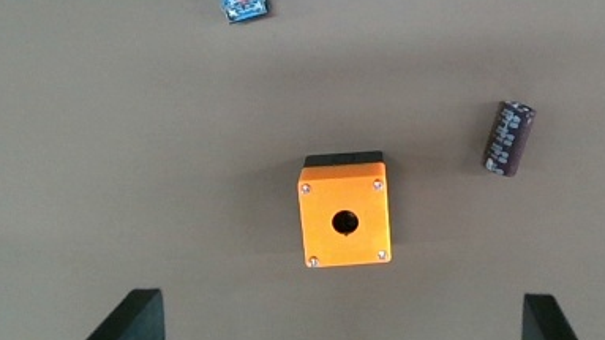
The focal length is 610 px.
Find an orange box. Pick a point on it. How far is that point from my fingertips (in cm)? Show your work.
Where the fingertips would meet: at (349, 309), depth ≈ 16.4 cm
Orange box: at (341, 187), depth ≈ 49.6 cm
Forward = object depth − fingertip depth = 49.6 − 16.4 = 33.2 cm
Right of the fingertips ≈ -2.8 cm
Down from the fingertips ≈ 2.2 cm
Straight-line distance = √(forward² + right² + down²) = √(33.2² + (-2.8)² + 2.2²) = 33.4 cm
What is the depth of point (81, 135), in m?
0.539
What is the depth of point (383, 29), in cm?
52.7
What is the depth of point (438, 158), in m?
0.557
